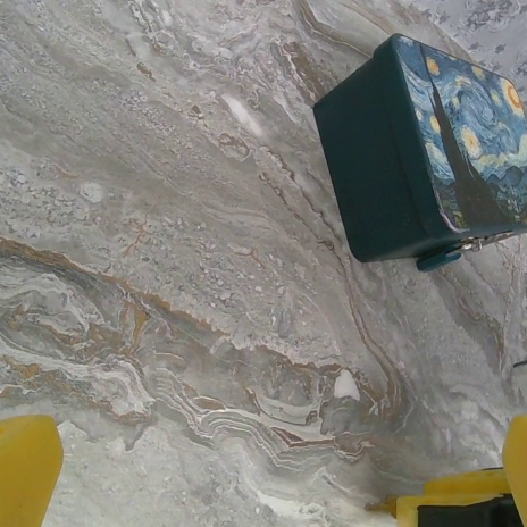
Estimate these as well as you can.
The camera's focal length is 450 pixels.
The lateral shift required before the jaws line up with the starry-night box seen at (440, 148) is ten centimetres right.
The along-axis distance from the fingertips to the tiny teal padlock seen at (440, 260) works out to twenty-four centimetres.
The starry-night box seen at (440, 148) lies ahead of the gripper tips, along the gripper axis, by twenty centimetres.
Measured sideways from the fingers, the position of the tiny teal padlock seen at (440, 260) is twelve centimetres right.
